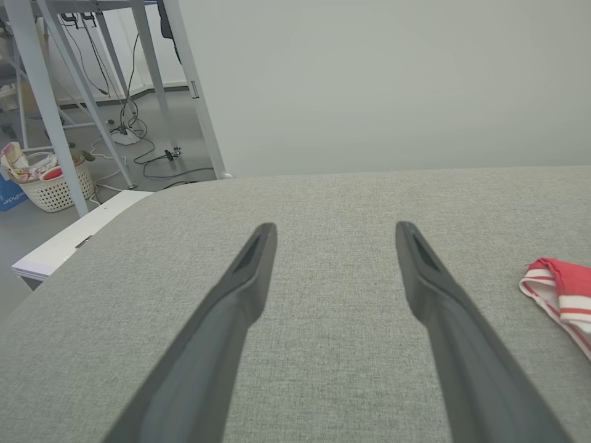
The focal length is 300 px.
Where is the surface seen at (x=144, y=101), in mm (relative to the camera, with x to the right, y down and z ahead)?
(-1388, -1116, 2842)

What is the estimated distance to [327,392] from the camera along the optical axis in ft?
0.609

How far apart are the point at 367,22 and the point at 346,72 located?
0.294 ft

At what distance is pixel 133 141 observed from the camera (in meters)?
1.861

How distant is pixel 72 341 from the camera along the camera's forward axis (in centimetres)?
25.4

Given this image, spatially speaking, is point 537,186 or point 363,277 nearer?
point 363,277

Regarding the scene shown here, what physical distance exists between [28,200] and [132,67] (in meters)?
1.623

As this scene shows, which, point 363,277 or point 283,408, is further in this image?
point 363,277

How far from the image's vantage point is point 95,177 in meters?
1.473

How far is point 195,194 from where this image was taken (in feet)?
1.438

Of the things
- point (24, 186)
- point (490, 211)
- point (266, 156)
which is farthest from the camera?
point (24, 186)

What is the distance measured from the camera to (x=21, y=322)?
289 mm

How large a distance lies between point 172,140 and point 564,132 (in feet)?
5.319

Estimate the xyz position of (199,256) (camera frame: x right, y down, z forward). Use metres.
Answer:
(-0.094, 0.034, 0.310)

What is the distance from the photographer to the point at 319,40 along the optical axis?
1.732 feet

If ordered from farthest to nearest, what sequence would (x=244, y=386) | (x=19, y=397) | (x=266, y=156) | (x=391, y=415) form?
(x=266, y=156), (x=19, y=397), (x=244, y=386), (x=391, y=415)

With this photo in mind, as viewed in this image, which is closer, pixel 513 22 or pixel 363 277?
pixel 363 277

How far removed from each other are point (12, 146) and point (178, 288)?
1458 millimetres

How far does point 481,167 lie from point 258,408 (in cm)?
62.5

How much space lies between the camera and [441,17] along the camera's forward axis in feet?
1.519

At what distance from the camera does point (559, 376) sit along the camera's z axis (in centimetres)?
16.4

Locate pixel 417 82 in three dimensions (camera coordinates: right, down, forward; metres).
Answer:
(0.227, -0.261, 0.530)

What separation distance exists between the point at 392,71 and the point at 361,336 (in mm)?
500
